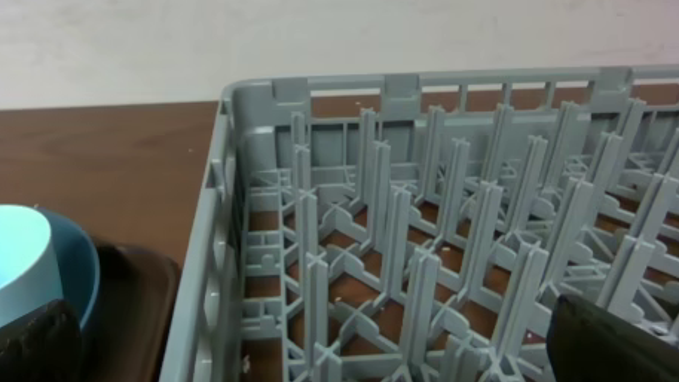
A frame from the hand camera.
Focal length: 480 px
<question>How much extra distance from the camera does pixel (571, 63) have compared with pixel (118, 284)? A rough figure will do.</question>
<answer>12 in.</answer>
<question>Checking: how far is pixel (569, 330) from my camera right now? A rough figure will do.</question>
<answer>4 in.</answer>
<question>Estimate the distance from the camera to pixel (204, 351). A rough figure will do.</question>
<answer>8 in.</answer>
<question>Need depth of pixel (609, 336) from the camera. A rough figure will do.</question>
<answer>3 in.</answer>
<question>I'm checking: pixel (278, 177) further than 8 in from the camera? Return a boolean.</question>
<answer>True</answer>
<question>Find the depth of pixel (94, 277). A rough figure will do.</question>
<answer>10 in.</answer>
